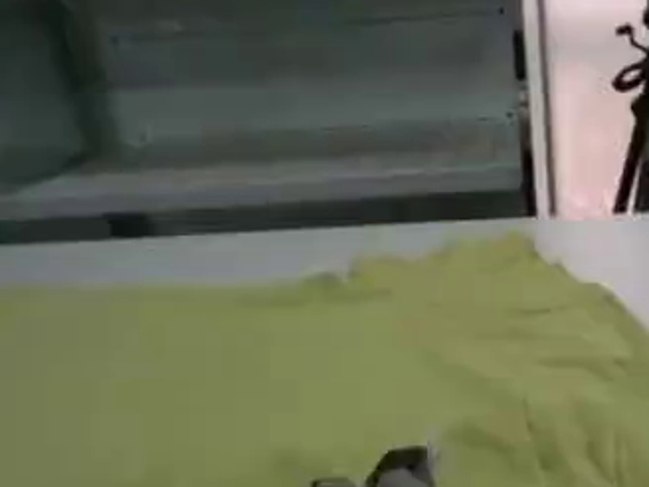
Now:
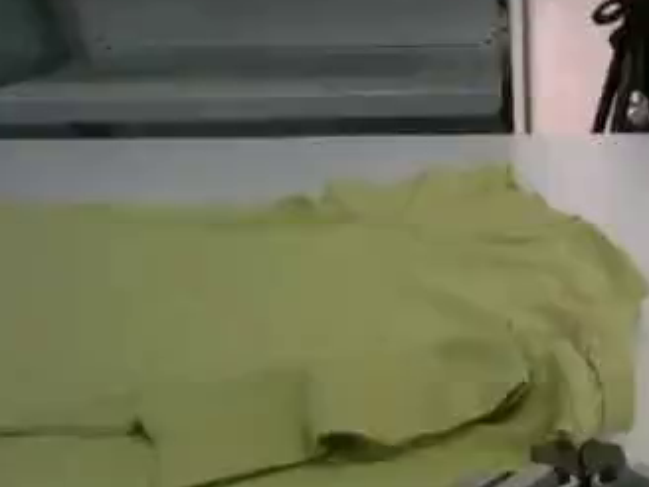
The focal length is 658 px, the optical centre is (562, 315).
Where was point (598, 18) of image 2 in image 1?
[619, 85]
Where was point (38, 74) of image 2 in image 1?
[74, 168]
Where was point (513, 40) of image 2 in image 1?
[533, 111]
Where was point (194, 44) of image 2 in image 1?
[223, 131]
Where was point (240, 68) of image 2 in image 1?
[265, 152]
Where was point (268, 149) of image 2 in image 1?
[276, 244]
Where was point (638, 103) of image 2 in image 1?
out of view
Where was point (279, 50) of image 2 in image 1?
[305, 132]
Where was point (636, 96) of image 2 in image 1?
out of view
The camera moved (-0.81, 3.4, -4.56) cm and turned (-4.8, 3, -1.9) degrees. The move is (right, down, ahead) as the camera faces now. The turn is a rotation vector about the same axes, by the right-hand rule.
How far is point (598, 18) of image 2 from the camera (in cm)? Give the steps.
In image 1: (619, 85)
Lens distortion: small
Without the rotation = (619, 85) rotated by (4.8, -3, 1.9) degrees = (594, 24)
Shift in y = 24 - 18 = 6 px, too small to triangulate
Depth ≈ 128.4 cm
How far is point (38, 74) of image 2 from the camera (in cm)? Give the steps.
In image 1: (74, 168)
Lens distortion: too large to triangulate
Depth ≈ 123.0 cm
